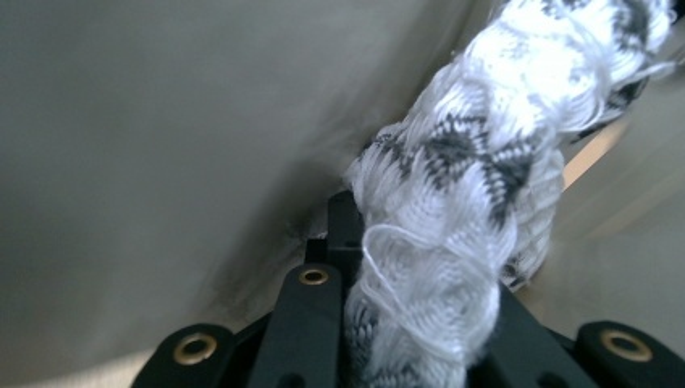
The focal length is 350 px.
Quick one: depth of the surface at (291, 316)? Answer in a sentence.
From the viewpoint of this photo, the surface at (291, 316) is 0.063 meters away.
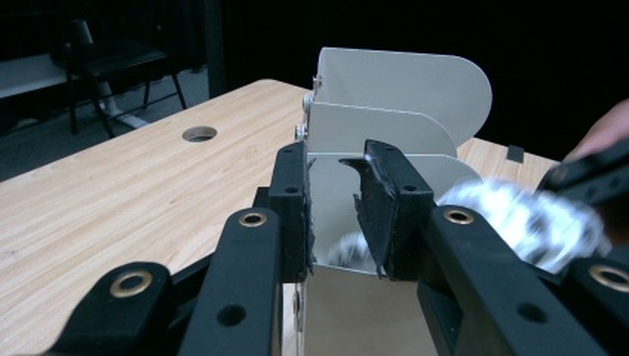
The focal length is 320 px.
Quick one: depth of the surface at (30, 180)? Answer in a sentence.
From the viewpoint of this photo, the surface at (30, 180) is 0.371 meters away.
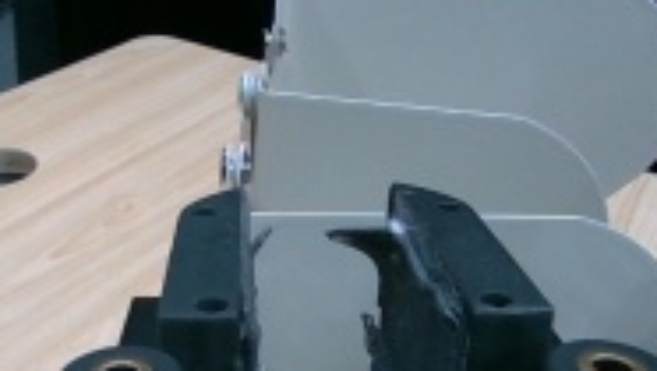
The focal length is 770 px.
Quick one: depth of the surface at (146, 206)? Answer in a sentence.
From the viewpoint of this photo, the surface at (146, 206) is 0.440 meters away.
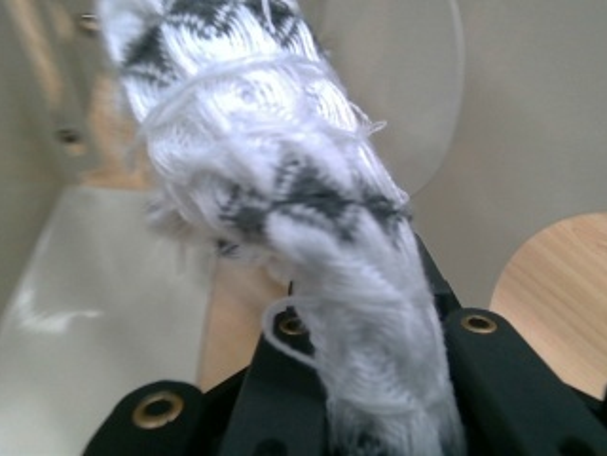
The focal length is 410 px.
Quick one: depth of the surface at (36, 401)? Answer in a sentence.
From the viewpoint of this photo, the surface at (36, 401) is 0.167 meters away.
